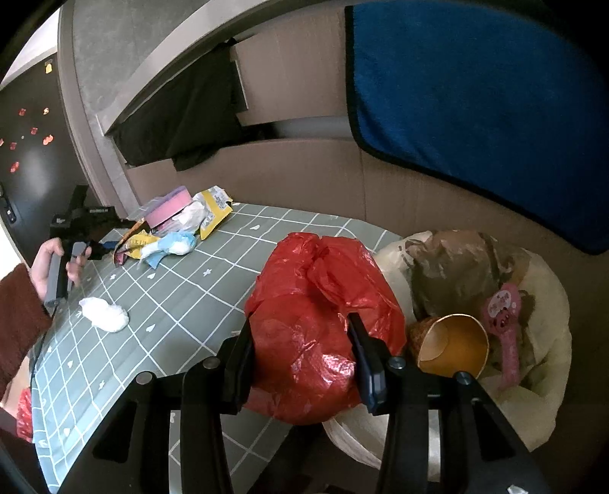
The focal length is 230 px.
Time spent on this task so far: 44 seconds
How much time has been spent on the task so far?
44 seconds
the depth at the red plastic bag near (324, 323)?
9.5 cm.
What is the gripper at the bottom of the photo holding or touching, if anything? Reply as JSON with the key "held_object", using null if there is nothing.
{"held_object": "red plastic bag"}
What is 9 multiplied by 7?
63
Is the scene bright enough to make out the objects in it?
Yes, the lighting is good enough to see the main objects, though some corners are dark.
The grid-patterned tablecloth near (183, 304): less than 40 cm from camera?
Yes.
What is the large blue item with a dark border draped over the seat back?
A blue cloth or towel
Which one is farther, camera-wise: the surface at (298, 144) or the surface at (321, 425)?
The surface at (298, 144).
